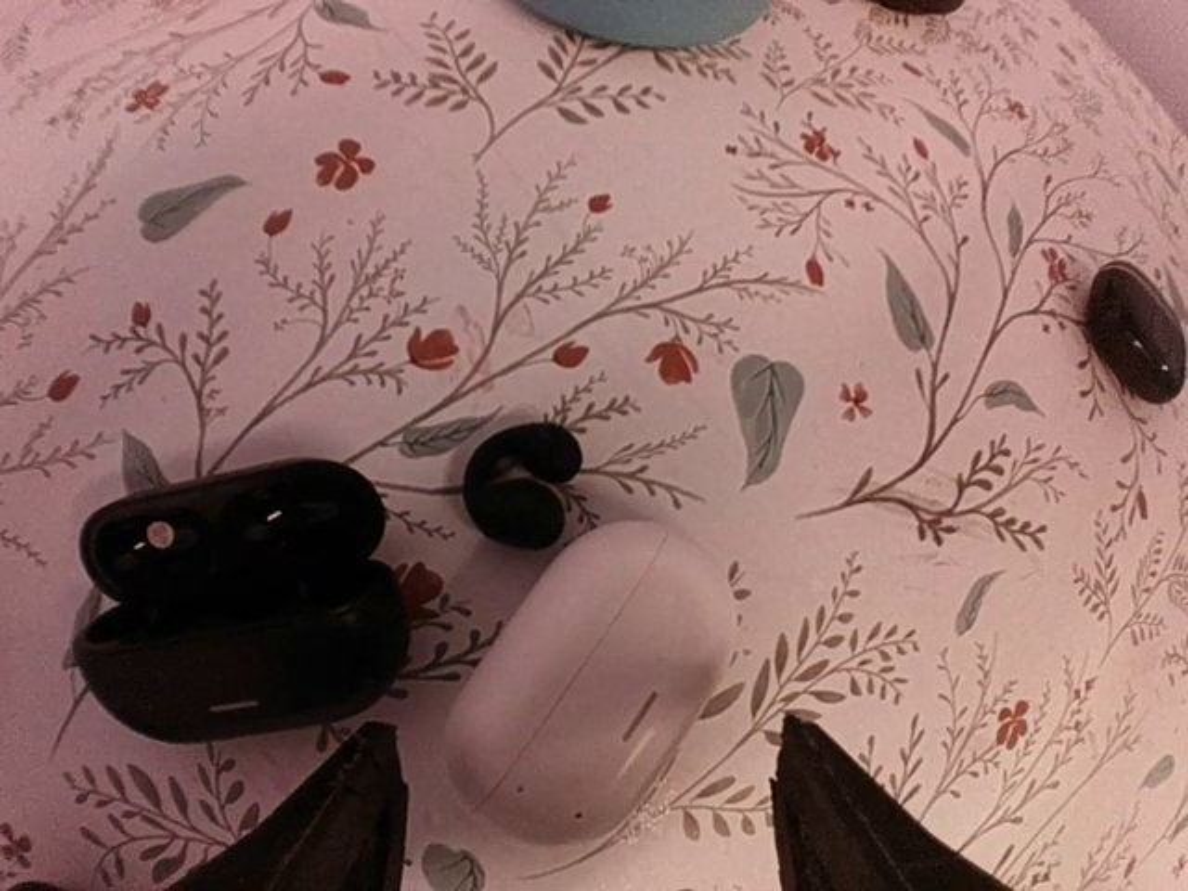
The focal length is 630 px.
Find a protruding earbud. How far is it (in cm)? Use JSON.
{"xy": [513, 472], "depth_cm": 12.7}
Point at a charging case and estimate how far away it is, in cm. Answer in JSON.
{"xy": [576, 713], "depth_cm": 10.0}
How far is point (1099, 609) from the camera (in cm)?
15.0
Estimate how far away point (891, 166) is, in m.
0.18
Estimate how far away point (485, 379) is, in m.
0.14
